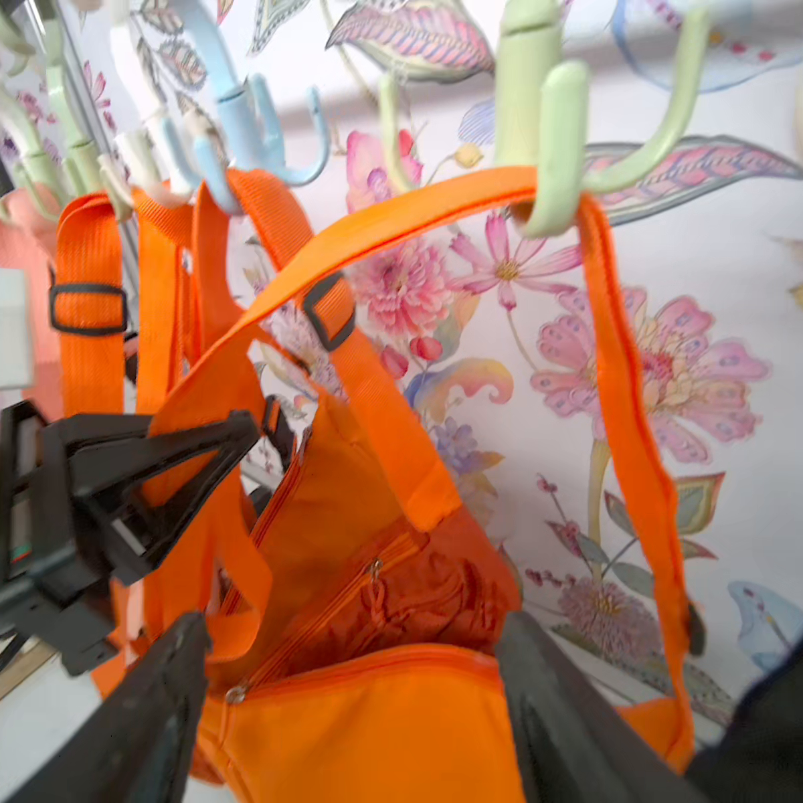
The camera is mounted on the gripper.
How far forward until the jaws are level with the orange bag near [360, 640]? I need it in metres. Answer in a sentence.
Along where the gripper points, the separation between its tips and the orange bag near [360, 640] is 0.19 meters.
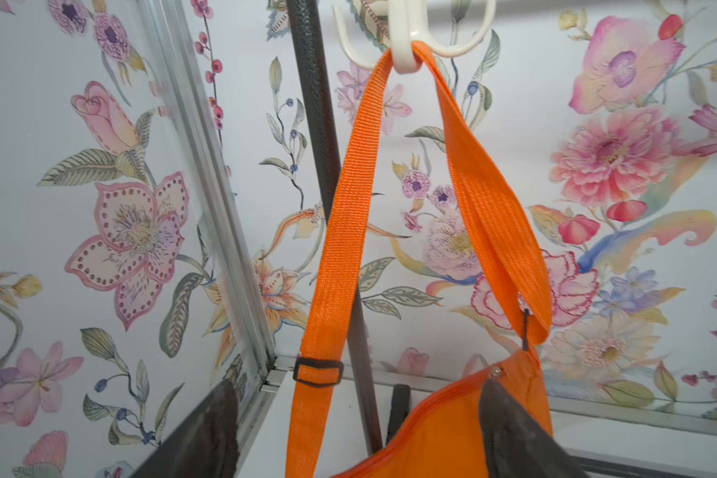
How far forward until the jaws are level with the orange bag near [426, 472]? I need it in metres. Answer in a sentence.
Along where the gripper points, the separation between its tips and the orange bag near [426, 472] is 0.12 meters.
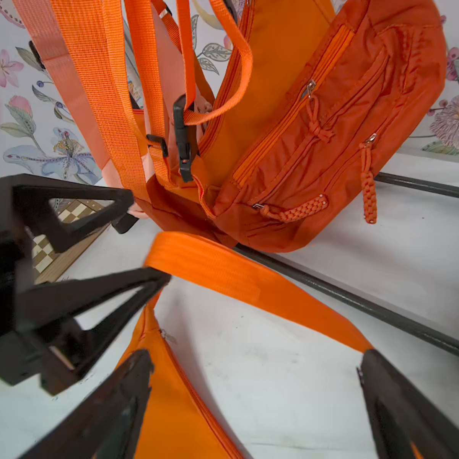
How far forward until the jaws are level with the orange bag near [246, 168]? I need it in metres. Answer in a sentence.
Along where the gripper points, the separation between its tips and the orange bag near [246, 168] is 0.22 meters.
